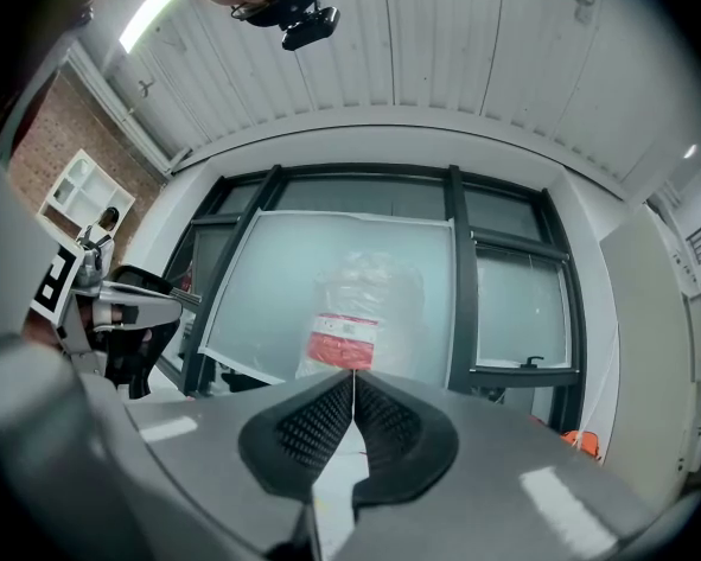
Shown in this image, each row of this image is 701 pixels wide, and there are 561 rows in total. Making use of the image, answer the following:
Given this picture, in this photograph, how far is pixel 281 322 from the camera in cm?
106.1

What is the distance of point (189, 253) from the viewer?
1505mm

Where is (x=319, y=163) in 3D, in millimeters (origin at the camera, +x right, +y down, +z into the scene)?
(-296, -1111, 1508)

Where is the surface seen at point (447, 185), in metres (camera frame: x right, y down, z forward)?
(0.791, -0.778, 1.251)

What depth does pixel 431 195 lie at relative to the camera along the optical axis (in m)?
1.350

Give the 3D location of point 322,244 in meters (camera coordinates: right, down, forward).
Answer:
(-0.196, -0.245, 1.212)

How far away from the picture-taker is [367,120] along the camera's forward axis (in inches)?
44.78

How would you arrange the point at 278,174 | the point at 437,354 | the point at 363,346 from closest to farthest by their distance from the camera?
the point at 363,346
the point at 437,354
the point at 278,174

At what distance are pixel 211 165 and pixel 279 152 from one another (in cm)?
100.0

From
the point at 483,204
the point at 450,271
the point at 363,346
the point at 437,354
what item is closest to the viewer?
the point at 363,346

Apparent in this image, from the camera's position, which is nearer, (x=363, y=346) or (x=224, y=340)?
(x=363, y=346)

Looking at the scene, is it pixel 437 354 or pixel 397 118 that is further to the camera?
pixel 397 118

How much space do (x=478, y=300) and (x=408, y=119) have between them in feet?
4.621

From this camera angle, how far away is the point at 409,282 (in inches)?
14.75

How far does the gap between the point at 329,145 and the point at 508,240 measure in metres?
1.553

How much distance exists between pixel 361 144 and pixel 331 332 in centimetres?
153.2

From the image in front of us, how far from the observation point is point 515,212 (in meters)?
1.146

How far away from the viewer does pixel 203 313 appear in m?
1.073

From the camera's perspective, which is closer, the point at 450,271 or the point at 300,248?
the point at 450,271

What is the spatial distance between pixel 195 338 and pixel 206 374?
0.294m

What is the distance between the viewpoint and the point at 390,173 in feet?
4.633

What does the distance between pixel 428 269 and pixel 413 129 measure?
3.515ft

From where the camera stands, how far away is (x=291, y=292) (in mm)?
1119
